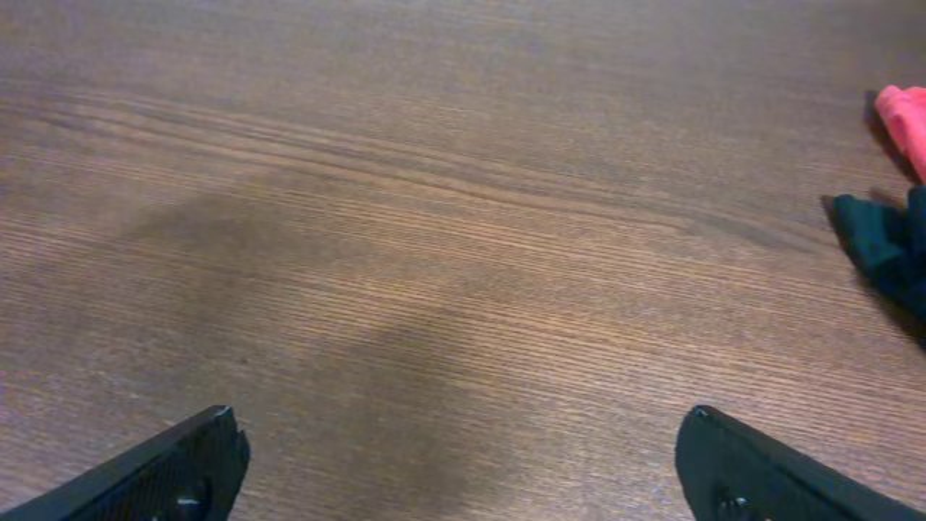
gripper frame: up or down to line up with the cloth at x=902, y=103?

The gripper should go up.

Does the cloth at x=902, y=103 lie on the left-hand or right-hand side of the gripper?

Pretty sure it's right.

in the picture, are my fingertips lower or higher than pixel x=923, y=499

The fingertips are higher in the picture.

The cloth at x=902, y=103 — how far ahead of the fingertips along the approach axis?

Close to 0.237 m.

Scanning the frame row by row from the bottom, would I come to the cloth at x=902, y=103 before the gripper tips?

No.

